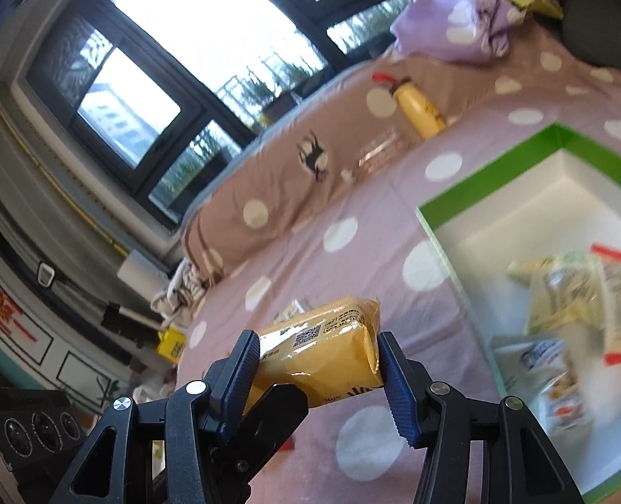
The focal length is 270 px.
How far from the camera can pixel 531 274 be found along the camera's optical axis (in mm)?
140

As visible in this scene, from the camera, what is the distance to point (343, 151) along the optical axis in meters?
0.56

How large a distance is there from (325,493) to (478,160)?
17.74 inches

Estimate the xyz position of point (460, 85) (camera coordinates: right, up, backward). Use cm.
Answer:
(31.7, 36.8, -42.3)

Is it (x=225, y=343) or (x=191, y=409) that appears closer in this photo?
(x=191, y=409)

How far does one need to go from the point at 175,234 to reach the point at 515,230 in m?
1.44

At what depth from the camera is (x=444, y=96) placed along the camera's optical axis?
44.5 cm

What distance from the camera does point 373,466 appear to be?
0.521 feet

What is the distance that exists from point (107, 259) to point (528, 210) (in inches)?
63.63

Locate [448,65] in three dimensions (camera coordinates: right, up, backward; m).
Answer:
(0.288, 0.407, -0.406)

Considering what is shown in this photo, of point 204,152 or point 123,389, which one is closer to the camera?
point 204,152

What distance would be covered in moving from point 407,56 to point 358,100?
0.17m

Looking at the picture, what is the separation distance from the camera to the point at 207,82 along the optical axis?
1021 mm

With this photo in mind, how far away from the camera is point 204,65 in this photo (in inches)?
38.25

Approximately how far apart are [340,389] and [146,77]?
1.48 meters

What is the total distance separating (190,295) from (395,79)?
2.542ft

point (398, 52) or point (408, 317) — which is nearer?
point (408, 317)

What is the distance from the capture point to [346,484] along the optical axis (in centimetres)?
15.9

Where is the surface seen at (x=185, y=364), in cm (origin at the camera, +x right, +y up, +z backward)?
(-27.9, -24.4, -50.3)

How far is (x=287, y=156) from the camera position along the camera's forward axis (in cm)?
58.7

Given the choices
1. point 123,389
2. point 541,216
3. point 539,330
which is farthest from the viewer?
point 123,389

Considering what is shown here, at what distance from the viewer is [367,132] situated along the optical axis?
0.53 m

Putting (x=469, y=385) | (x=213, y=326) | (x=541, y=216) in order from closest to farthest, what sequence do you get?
1. (x=469, y=385)
2. (x=541, y=216)
3. (x=213, y=326)
